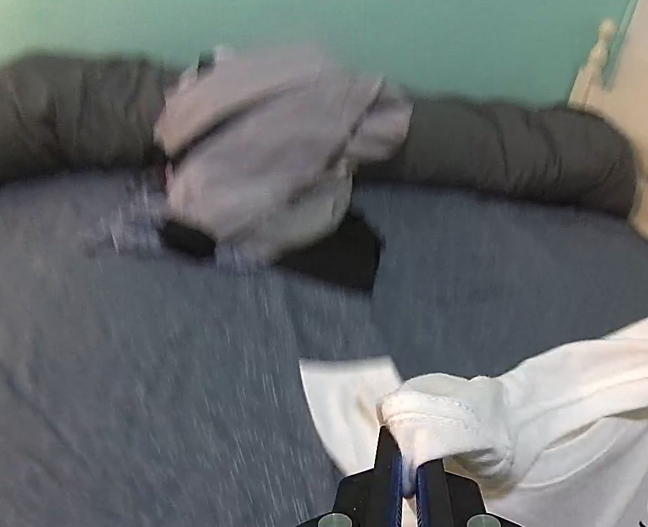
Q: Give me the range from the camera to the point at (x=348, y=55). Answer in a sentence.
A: From the viewpoint of this photo, the point at (x=348, y=55) is 106.4 centimetres away.
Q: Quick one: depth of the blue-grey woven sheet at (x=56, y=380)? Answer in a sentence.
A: From where the picture was taken, the blue-grey woven sheet at (x=56, y=380) is about 38.6 centimetres away.
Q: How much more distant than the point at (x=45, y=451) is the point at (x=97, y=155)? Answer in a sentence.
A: Relative to the point at (x=45, y=451), the point at (x=97, y=155) is further back by 40.1 centimetres.
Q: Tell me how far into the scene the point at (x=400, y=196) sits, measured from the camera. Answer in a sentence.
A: Looking through the camera, the point at (x=400, y=196) is about 87.4 centimetres away.
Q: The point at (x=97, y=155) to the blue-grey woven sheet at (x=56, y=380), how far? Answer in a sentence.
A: The Euclidean distance from the point at (x=97, y=155) to the blue-grey woven sheet at (x=56, y=380) measures 48.3 centimetres.
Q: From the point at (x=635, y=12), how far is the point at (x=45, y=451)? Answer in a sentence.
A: The point at (x=635, y=12) and the point at (x=45, y=451) sit about 173.4 centimetres from each other.
